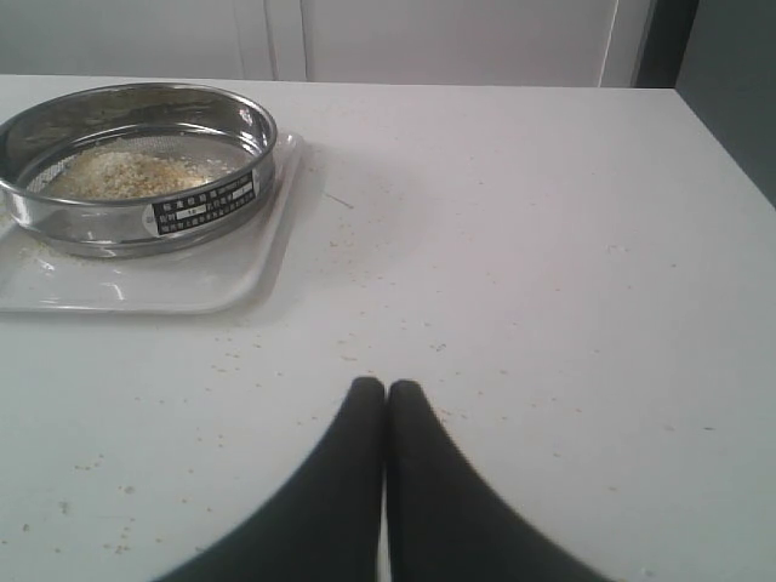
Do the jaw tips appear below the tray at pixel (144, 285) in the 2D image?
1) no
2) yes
2)
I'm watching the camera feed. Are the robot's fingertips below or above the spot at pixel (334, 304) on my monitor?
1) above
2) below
2)
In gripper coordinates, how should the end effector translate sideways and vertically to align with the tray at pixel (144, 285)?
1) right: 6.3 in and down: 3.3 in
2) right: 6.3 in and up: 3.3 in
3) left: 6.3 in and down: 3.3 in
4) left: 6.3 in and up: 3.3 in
3)
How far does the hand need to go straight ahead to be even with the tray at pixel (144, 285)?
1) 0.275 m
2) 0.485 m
1)
